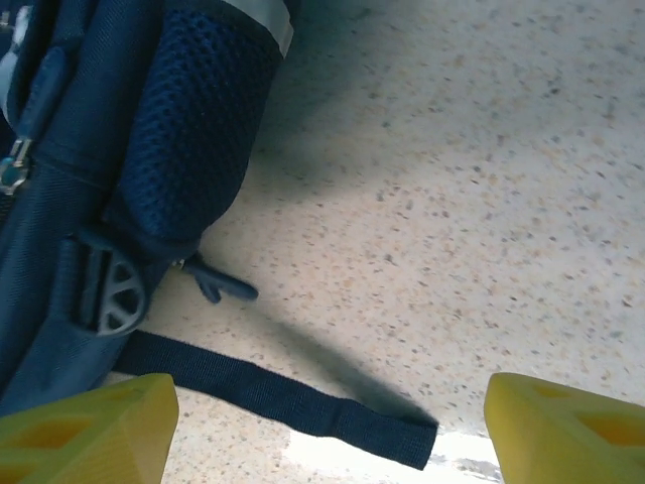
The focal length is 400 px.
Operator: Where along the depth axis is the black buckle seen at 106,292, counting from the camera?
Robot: 12.1 centimetres
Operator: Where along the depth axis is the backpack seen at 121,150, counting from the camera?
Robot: 12.2 centimetres
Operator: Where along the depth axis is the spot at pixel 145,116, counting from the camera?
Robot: 12.1 centimetres
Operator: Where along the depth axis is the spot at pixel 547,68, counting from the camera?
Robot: 16.5 centimetres
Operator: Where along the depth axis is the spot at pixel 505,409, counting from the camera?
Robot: 8.3 centimetres
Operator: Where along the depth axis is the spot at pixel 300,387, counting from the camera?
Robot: 19.5 centimetres
